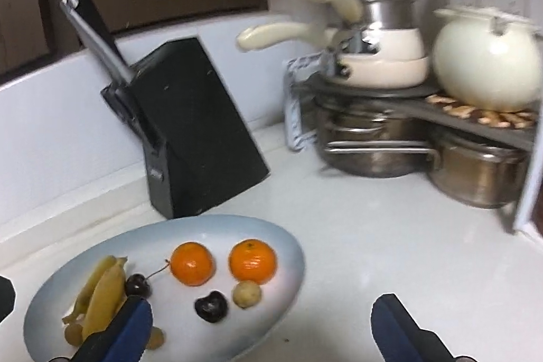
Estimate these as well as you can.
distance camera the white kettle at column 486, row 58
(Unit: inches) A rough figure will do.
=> 11 in
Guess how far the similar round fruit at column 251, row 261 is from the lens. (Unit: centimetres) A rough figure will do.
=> 31 cm
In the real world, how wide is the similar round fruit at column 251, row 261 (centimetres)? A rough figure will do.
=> 5 cm
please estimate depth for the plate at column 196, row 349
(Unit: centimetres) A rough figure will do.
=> 26 cm
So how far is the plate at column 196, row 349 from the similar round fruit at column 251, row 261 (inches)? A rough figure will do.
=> 4 in
